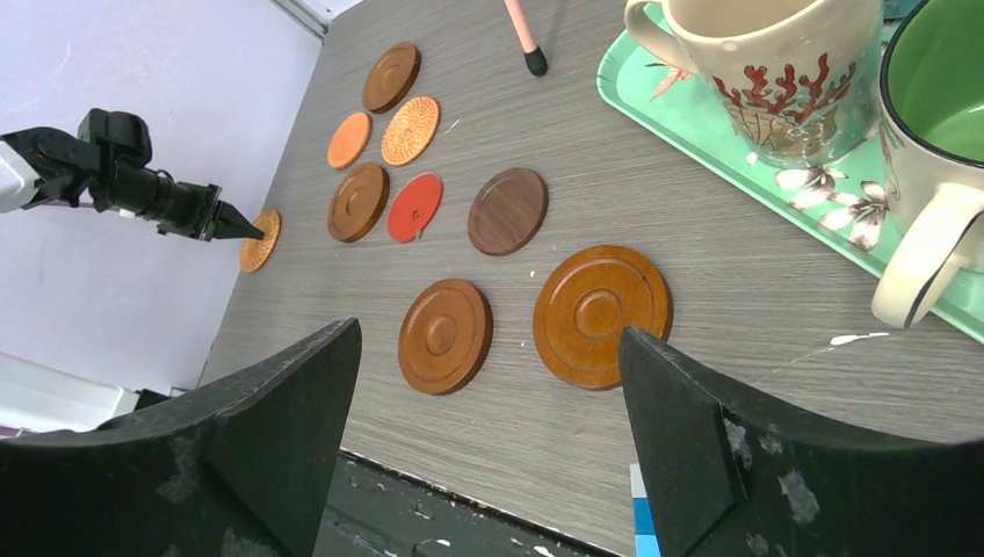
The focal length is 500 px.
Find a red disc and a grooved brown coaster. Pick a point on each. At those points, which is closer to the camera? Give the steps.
Red disc: at (418, 197), depth ≈ 57.2 cm
Grooved brown coaster: at (507, 214), depth ≈ 47.0 cm
Comparison: 47.0 < 57.2
Answer: grooved brown coaster
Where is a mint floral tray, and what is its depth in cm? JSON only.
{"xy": [829, 197], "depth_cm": 30.7}
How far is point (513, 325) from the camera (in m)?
0.429
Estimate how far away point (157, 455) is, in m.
0.062
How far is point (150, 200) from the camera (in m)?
0.618
